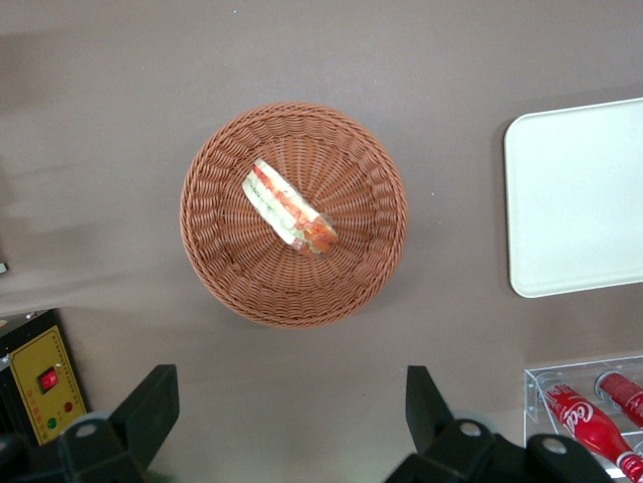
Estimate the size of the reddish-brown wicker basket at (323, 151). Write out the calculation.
Actual size ≈ 28.9 cm
Opposite edges: (181, 215), (406, 215)
Apparent size = 406 − 181 = 225 px
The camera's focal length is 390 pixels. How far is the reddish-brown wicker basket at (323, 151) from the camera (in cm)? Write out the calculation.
Distance = focal length × actual size / apparent size = 390 × 28.9 / 225 = 50.1 cm
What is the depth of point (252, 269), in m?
0.56
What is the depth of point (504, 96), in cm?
53.0
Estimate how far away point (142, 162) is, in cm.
53.7
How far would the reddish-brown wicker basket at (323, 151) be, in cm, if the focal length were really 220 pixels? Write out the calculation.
Distance = focal length × actual size / apparent size = 220 × 28.9 / 225 = 28.3 cm
